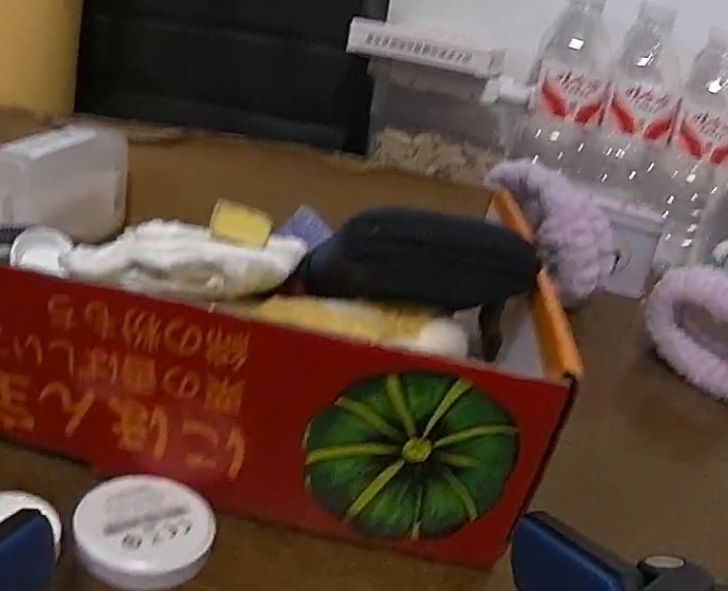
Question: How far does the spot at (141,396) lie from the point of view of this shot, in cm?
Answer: 19.2 cm.

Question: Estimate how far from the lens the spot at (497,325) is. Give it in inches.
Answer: 10.8 in.

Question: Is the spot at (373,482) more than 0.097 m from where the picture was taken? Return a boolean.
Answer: True

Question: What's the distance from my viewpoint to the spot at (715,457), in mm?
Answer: 306 mm.

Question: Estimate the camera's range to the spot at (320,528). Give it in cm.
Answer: 20.5 cm.

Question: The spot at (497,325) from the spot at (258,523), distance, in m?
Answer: 0.122 m.

